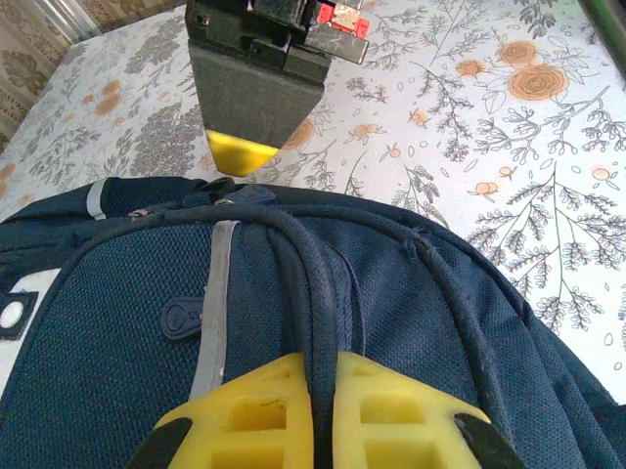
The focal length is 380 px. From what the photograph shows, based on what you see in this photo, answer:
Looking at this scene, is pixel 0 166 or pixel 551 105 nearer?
pixel 551 105

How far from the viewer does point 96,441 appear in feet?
0.381

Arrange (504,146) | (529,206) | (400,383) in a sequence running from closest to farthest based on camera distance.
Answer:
(400,383) → (529,206) → (504,146)

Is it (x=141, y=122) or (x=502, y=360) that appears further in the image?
(x=141, y=122)

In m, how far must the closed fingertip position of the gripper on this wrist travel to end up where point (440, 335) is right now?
0.037

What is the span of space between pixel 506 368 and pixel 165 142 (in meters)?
0.397

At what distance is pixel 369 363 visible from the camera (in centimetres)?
8.4

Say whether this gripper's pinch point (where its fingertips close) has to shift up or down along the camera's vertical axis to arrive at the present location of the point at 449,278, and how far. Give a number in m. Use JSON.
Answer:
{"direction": "up", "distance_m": 0.021}

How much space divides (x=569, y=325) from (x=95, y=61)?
0.700 m

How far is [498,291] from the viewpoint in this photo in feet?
0.437

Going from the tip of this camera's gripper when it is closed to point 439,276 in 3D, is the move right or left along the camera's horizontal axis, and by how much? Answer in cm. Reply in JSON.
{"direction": "right", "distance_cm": 3.6}

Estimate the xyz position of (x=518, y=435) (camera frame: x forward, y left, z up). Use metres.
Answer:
(0.102, -0.055, -0.054)

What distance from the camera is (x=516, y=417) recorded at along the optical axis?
0.105m

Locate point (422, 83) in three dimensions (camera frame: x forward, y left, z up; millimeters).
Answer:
(331, -92, 132)

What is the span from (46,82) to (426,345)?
77.7cm

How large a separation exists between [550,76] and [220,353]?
31.5 centimetres

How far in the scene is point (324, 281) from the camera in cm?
8.8

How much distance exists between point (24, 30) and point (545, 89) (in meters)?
0.761

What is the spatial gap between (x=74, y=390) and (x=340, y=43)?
152 millimetres

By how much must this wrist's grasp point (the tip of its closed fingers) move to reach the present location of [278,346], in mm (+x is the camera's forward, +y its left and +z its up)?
(11, 12, 4)

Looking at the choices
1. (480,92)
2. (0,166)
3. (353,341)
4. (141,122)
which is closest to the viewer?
(353,341)

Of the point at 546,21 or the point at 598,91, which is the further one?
the point at 546,21

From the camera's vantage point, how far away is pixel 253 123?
0.564ft

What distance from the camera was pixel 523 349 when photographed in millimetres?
118

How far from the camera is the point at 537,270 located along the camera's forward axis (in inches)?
8.64

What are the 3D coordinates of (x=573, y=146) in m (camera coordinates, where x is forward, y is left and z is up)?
(0.253, -0.173, 0.060)

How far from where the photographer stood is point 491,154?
0.887 ft
